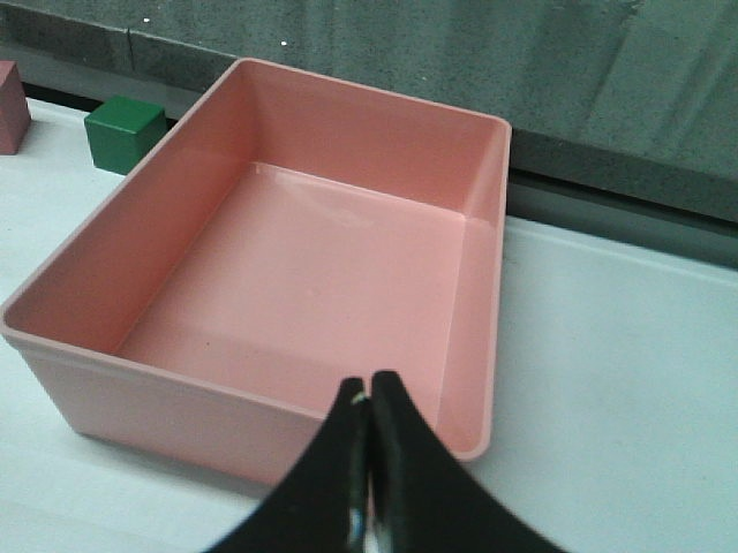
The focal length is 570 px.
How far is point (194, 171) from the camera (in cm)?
43.6
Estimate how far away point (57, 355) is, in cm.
27.0
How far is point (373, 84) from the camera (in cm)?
51.5
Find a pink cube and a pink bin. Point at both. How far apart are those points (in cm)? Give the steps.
Pink cube: at (19, 112), depth ≈ 51.9 cm
Pink bin: at (303, 241), depth ≈ 48.3 cm
Gap in the image plane ≈ 28.7 cm
Depth gap = 51.9 - 48.3 = 3.6 cm
Total distance = √(gap in the image plane² + depth gap²) = √(28.7² + 3.6²) = 28.9 cm
